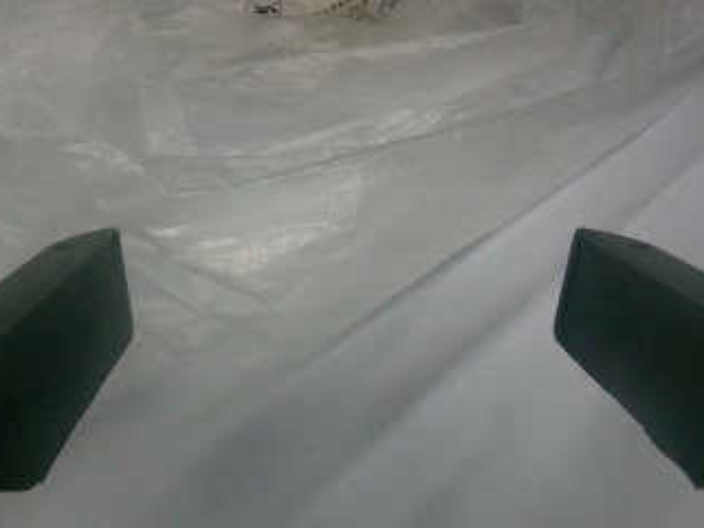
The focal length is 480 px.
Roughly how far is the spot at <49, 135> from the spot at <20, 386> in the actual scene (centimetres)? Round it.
17 cm
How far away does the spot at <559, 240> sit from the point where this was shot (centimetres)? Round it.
17 cm
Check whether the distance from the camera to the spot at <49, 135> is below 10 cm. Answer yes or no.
no
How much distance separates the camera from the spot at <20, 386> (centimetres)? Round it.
6 cm
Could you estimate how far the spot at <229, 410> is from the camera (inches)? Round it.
5 in
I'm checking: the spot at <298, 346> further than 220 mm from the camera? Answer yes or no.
no
